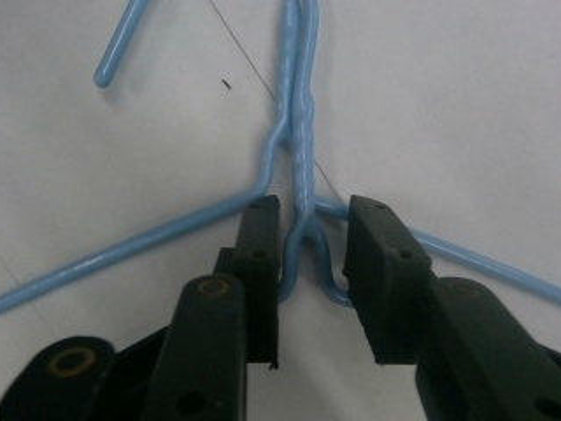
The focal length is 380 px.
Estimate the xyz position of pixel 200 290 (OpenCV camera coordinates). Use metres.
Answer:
(-0.014, 0.014, 0.067)

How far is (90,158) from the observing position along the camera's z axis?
109mm

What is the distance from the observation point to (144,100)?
10.8 cm

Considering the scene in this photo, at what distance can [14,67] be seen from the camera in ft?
0.348

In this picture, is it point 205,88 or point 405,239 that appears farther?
point 205,88

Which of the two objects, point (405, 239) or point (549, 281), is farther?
point (549, 281)

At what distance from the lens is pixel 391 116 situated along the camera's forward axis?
4.42 inches

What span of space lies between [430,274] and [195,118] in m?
0.075

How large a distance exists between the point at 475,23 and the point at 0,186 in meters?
0.146

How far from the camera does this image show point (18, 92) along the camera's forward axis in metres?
0.106

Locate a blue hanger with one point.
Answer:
(302, 132)

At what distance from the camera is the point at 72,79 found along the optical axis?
0.351 feet

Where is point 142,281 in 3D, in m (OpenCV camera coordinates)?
(-0.040, 0.021, 0.111)

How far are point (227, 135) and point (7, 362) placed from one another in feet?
0.303

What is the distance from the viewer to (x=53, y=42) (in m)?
0.106

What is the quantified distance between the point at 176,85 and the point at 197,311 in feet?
0.236

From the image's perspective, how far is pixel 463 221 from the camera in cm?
11.5
